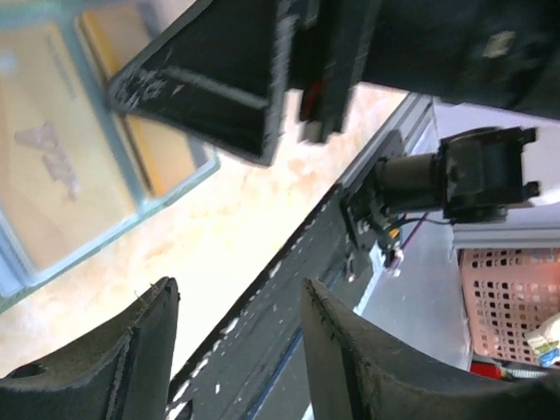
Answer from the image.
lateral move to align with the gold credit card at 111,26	5.8 cm to the left
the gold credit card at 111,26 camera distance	19.6 cm
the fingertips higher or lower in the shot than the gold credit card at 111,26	lower
